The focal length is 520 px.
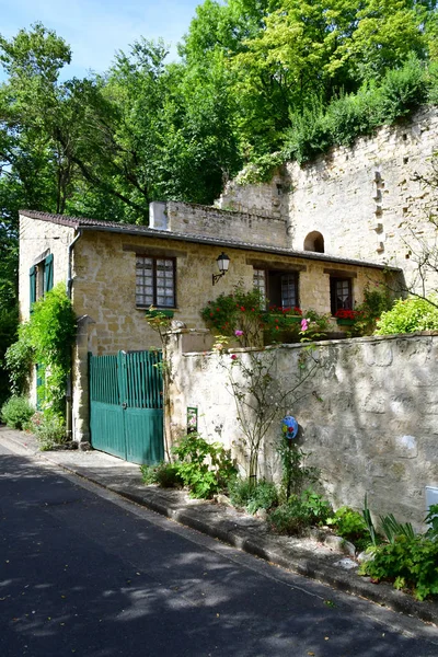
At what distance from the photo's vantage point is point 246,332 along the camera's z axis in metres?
12.8

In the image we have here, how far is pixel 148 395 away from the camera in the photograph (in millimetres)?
8453

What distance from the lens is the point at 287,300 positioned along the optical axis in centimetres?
1432

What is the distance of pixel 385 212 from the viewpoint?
18.3 m

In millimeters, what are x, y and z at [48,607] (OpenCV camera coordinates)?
(-1217, 1991, 3691)

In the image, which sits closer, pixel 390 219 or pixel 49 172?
pixel 390 219

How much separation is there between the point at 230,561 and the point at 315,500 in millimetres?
1059

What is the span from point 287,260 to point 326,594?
1069 centimetres

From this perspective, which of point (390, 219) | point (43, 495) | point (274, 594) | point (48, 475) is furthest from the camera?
point (390, 219)

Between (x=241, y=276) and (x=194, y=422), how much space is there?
638 cm

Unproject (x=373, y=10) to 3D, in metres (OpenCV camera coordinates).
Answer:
(6.73, -13.83, 22.45)

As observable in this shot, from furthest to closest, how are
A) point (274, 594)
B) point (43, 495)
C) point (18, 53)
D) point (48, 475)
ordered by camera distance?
point (18, 53) > point (48, 475) > point (43, 495) > point (274, 594)

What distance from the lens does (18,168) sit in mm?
22547

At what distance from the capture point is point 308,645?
3158 millimetres

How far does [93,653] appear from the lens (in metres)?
3.10

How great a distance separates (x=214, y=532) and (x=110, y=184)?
23.1 meters

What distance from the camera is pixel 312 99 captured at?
22.7 meters

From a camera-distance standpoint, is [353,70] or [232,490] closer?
[232,490]

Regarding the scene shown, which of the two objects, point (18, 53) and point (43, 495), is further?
point (18, 53)

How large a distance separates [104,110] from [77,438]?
59.4 feet

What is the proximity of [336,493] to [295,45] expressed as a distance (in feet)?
75.0

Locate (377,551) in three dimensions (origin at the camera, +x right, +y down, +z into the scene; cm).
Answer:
(125, 175, 407)

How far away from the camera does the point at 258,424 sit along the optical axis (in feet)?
19.8
